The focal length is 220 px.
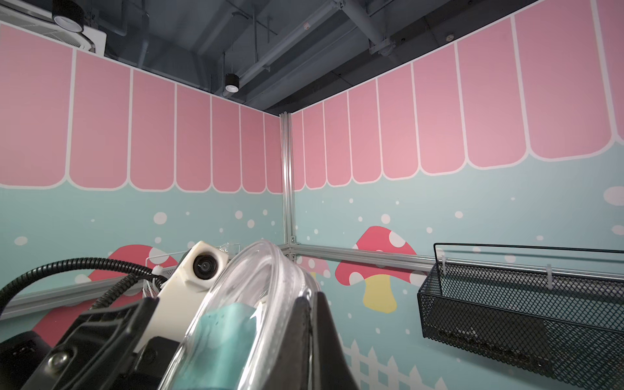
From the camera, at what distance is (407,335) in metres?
0.593

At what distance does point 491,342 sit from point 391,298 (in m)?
0.299

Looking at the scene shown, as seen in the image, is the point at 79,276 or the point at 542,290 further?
the point at 79,276

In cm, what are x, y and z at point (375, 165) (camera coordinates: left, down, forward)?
(-21.4, -6.8, 67.5)

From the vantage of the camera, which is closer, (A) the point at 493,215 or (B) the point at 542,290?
(B) the point at 542,290

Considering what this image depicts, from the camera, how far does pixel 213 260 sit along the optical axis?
19.0 cm

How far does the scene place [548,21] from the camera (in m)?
0.431

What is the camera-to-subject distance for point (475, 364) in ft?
1.606

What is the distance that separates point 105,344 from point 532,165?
2.146 feet

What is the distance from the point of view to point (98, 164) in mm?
512

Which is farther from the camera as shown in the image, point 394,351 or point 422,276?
point 394,351

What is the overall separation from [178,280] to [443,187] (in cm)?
58.6

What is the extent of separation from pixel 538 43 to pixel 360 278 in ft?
2.189

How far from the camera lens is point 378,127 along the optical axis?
674 millimetres

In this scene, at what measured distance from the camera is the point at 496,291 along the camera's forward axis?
446 millimetres

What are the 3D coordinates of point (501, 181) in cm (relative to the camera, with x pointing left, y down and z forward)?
(-42.3, -1.5, 47.1)

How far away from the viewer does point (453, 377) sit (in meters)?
0.517

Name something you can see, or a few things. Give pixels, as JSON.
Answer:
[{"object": "teal charger", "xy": [226, 334]}]
